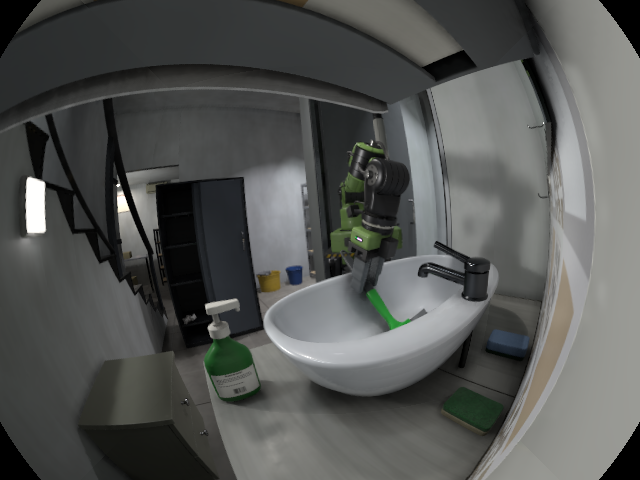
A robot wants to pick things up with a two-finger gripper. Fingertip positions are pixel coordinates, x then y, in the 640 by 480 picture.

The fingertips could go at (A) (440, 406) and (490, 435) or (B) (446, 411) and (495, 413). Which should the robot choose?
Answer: A

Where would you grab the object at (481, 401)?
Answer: [[450, 432], [484, 394]]

